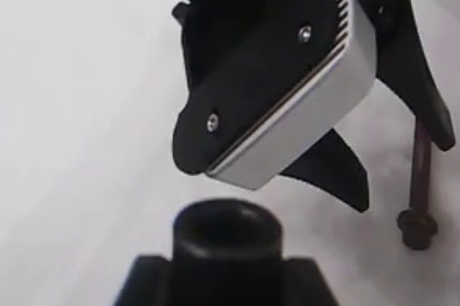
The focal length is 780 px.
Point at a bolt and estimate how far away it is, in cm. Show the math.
Location: (415, 222)
Opposite edges: (412, 145), (419, 250)
Size in pixels = √((419 − 412)² + (250 − 145)²) = 105 px
Physical size ≈ 5.1 cm
Depth = focal length × physical size / size in pixels = 780 × 5.1 / 105 = 37.9 cm
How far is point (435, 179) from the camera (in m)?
0.365
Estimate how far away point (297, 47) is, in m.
0.239
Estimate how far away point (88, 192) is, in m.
0.449
